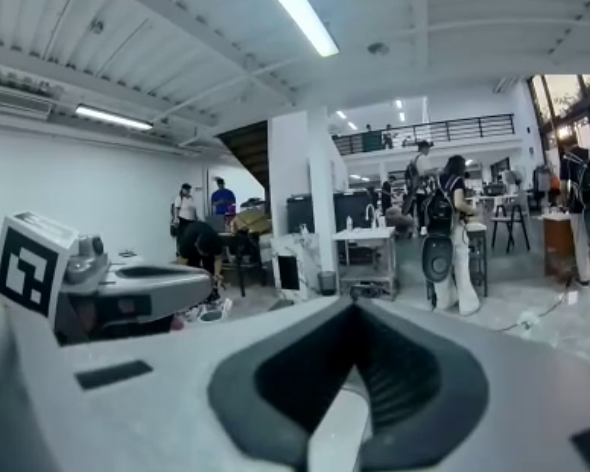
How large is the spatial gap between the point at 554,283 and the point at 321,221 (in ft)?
9.430

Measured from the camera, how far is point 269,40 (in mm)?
1808

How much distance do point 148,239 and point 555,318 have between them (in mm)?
5872

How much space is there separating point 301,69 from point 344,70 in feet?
1.751

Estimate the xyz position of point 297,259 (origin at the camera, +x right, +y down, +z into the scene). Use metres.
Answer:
(0.023, 0.275, 2.756)

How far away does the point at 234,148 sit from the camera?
428.9cm

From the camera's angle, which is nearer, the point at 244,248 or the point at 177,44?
the point at 177,44

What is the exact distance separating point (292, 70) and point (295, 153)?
5.250 ft

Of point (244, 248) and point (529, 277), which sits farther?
point (244, 248)

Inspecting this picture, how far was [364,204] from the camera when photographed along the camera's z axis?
9.426 ft

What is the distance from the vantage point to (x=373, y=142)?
165.12 inches

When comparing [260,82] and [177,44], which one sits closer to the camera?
[177,44]

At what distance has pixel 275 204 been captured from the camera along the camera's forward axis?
351.5cm

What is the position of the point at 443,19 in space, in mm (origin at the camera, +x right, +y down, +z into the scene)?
(1236, -1946, 1194)

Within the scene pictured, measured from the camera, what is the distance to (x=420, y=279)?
2.582 metres

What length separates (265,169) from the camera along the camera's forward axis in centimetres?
438.9

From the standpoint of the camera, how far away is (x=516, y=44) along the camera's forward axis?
118.3cm

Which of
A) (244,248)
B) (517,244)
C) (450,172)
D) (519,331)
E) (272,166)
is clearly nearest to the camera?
(519,331)

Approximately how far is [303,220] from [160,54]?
268.5 centimetres

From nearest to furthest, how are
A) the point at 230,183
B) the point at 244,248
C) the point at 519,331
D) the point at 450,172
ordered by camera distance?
the point at 519,331 < the point at 450,172 < the point at 244,248 < the point at 230,183

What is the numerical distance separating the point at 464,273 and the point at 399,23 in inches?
96.72

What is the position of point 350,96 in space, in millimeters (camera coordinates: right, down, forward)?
(646, -1784, 2545)

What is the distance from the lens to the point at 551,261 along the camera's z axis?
5.360 ft
